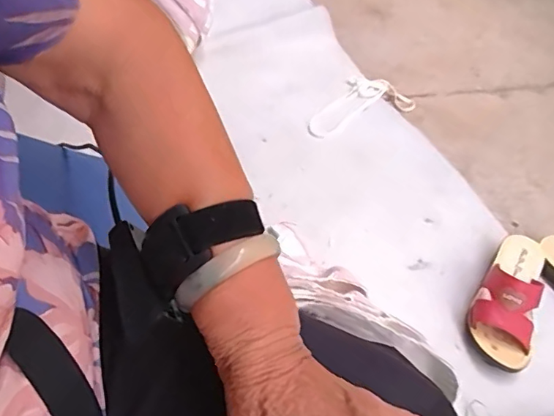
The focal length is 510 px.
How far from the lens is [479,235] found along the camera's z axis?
3.012ft

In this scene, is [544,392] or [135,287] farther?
[544,392]

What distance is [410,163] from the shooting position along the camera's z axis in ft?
3.354

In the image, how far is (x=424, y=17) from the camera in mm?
1378

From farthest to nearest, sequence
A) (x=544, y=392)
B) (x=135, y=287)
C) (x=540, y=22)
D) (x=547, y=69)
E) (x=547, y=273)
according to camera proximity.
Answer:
(x=540, y=22), (x=547, y=69), (x=547, y=273), (x=544, y=392), (x=135, y=287)

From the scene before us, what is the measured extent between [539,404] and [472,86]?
0.696 meters

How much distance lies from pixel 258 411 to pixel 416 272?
681 millimetres

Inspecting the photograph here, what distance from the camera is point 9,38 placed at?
0.222m

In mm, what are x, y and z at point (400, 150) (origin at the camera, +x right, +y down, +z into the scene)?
(237, -113, 1046)

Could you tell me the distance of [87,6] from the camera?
0.806ft

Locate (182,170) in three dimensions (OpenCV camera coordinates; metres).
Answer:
(-0.052, -0.020, 0.271)

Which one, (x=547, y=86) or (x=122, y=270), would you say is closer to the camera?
(x=122, y=270)

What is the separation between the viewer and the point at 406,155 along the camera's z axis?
1.038m

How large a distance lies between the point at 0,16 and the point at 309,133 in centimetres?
87.6

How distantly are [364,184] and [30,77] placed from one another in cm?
78.7

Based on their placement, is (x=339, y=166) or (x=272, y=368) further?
(x=339, y=166)

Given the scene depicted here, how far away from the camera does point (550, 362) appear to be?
79.3 cm

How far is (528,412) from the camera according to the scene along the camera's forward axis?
2.470 feet

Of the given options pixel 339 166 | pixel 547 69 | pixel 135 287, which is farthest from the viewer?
pixel 547 69

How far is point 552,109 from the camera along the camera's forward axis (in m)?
1.146

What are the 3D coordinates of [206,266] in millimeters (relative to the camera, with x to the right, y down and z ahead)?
(-38, 31, 266)

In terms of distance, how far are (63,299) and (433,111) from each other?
3.281 ft

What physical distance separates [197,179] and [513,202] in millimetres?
851
